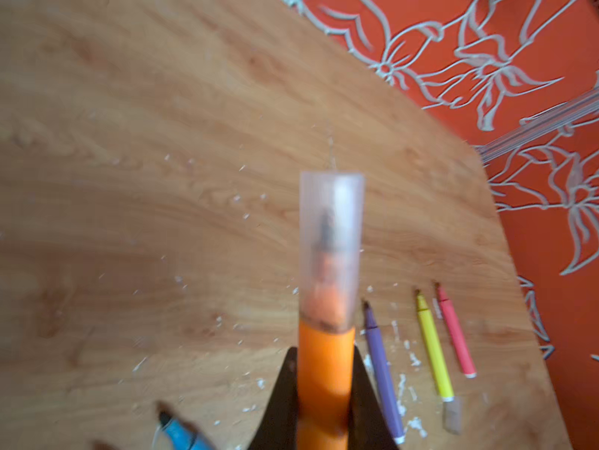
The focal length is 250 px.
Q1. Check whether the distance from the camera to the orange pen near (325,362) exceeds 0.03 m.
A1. yes

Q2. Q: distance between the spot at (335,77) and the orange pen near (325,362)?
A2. ~0.419 m

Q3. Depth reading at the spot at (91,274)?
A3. ~0.171 m

